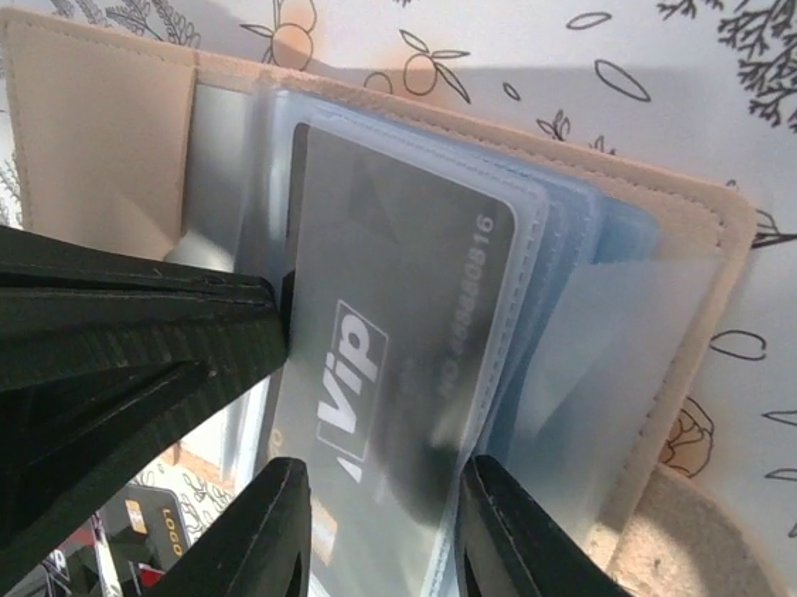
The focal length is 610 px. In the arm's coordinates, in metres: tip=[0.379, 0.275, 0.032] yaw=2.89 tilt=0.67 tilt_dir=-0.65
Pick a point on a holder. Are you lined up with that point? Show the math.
Holder: pixel (101, 125)
Going straight down, the gripper lands at: (409, 472)
Offset right in the image ≈ -0.092 m
Offset up in the image ≈ 0.059 m
Image right, in the arm's axes = (cos(yaw), sin(yaw)) = (cos(2.89), sin(2.89)) = (-0.969, 0.249)
Image up, in the arm's axes = (-sin(yaw), cos(yaw)) = (-0.249, -0.969)
Move = offset right · image right + offset up · image up = -0.092 · (-0.969, 0.249) + 0.059 · (-0.249, -0.969) = (0.074, -0.080) m
Goal = tip + move = (0.379, 0.275) + (0.074, -0.080) = (0.453, 0.195) m
Distance to move = √(0.074² + (-0.080)²) = 0.109 m
Lined up (within 0.02 m)? 0.109 ≥ 0.02, so no
